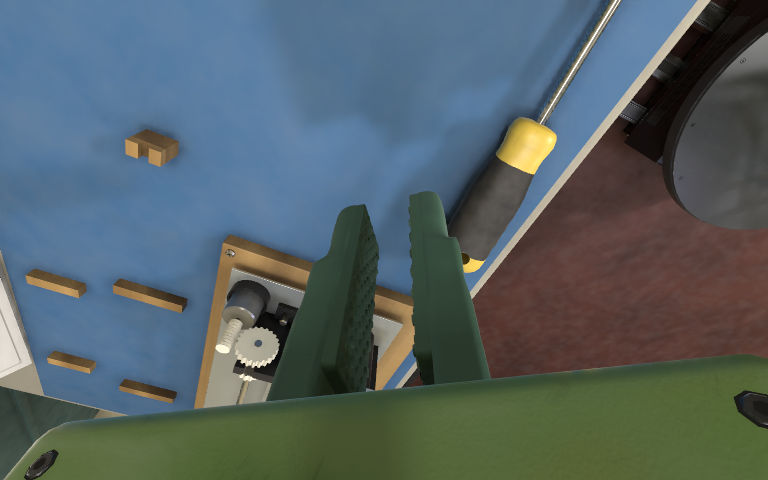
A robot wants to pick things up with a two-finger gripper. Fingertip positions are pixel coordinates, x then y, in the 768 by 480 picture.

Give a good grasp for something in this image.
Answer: [[137, 268], [165, 315]]

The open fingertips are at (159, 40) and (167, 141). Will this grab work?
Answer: No

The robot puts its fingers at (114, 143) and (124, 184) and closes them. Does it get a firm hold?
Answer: No

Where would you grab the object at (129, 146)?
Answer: [[134, 118], [183, 166]]

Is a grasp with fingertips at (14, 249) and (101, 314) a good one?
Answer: No

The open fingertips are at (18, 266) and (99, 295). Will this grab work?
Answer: Yes

